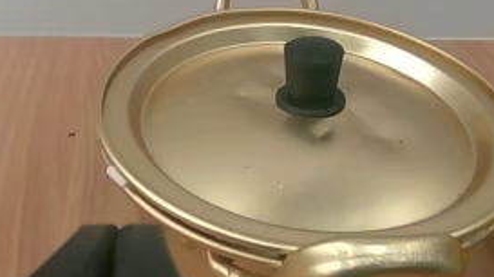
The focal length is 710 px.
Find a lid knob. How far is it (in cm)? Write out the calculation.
Pixel: (313, 60)
Edge pixels: (310, 37), (310, 116)
Size in the image = 116 - 37 = 79 px
Real size ≈ 3.1 cm
Distance from the camera = focal length * real size / size in the image = 710 * 3.1 / 79 = 27.9 cm
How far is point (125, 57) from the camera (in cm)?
31.4
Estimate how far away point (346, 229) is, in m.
0.23
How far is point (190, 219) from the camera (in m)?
0.23
